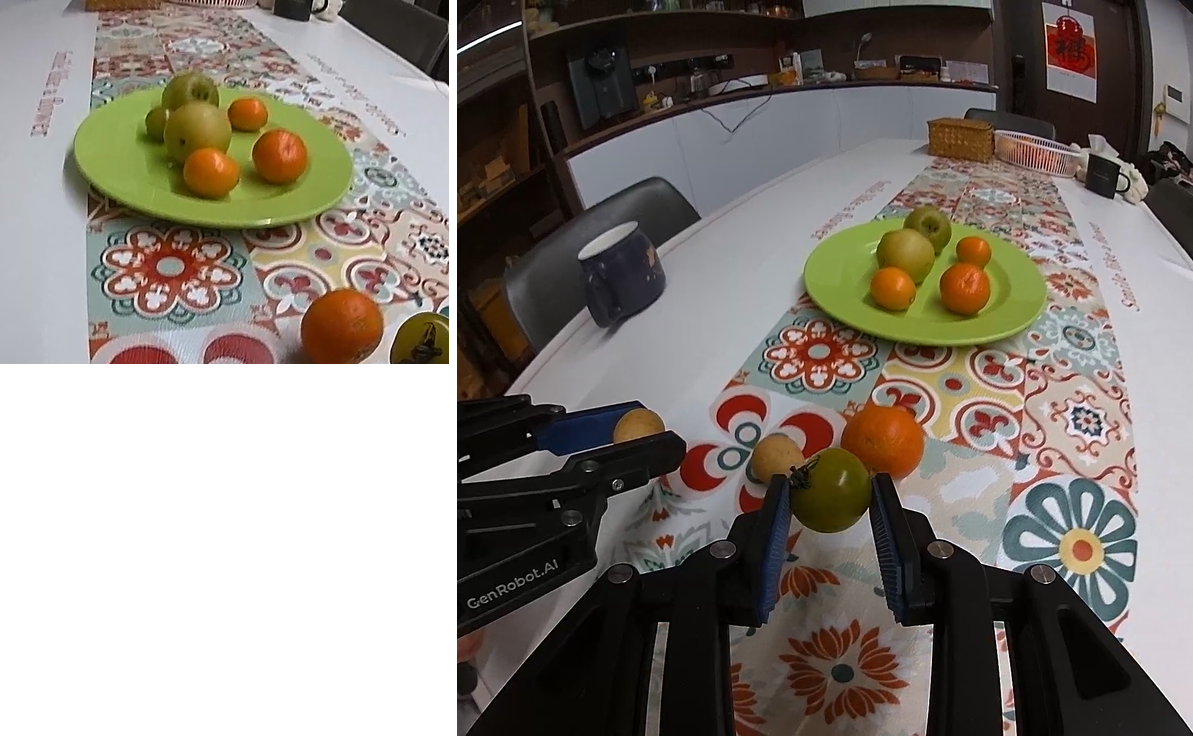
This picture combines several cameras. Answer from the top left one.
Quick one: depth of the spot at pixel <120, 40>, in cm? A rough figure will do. roughly 63cm
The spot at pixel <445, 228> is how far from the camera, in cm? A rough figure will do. roughly 32cm
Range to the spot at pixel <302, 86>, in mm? roughly 533mm
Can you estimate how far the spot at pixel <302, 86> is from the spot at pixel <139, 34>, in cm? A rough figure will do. roughly 29cm
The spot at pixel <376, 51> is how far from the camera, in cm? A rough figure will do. roughly 81cm
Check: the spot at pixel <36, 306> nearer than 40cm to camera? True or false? true
